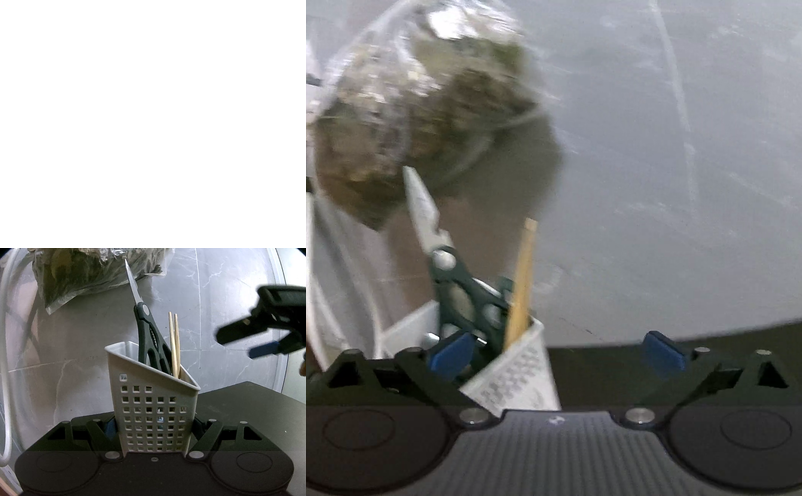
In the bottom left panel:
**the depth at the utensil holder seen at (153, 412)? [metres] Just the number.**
0.11

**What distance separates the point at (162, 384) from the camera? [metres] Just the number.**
0.11

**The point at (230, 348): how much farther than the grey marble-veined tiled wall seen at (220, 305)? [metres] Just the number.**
0.07

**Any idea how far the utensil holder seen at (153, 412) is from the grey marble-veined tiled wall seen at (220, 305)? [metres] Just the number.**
0.44

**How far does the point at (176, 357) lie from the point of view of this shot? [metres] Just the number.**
0.20

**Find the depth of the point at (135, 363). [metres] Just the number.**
0.10

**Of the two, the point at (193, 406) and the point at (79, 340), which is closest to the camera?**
point at (193, 406)

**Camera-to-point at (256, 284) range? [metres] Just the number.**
0.44

